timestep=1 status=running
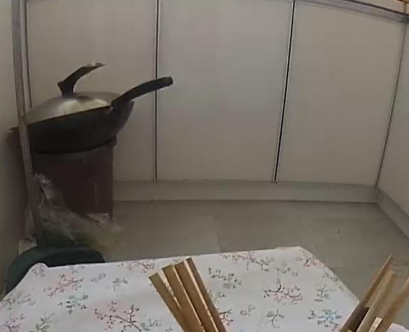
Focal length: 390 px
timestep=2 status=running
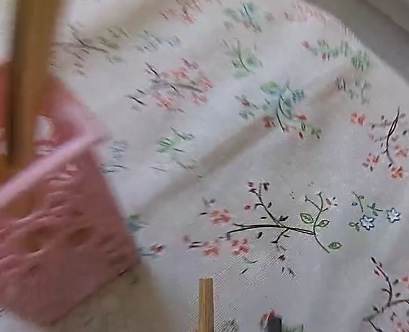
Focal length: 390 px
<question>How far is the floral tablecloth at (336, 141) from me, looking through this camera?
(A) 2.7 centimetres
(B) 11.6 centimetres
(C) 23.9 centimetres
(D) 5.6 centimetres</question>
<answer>C</answer>
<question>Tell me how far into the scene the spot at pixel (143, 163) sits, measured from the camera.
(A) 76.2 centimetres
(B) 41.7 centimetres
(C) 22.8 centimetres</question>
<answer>C</answer>
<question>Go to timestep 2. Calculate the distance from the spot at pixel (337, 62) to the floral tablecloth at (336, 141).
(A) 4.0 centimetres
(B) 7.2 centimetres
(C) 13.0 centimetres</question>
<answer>B</answer>
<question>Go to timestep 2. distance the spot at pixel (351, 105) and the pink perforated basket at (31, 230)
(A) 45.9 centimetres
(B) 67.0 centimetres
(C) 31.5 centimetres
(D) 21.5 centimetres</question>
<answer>D</answer>
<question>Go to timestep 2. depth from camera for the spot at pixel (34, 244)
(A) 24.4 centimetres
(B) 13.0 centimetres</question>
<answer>B</answer>
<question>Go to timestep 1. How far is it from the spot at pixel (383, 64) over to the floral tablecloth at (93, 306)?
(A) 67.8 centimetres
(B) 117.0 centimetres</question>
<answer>B</answer>
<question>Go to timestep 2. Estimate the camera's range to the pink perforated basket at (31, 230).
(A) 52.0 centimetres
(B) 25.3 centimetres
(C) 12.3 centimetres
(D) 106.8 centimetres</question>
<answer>C</answer>
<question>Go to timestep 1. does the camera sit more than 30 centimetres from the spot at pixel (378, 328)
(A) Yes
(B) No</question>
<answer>B</answer>
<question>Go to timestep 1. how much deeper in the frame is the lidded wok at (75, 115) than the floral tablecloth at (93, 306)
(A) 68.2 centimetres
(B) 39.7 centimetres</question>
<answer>B</answer>
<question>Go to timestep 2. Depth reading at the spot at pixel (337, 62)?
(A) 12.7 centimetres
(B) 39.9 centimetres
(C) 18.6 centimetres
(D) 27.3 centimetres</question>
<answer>D</answer>
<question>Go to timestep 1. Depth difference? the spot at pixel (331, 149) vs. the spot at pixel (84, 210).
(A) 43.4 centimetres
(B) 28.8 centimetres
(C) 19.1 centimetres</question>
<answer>B</answer>
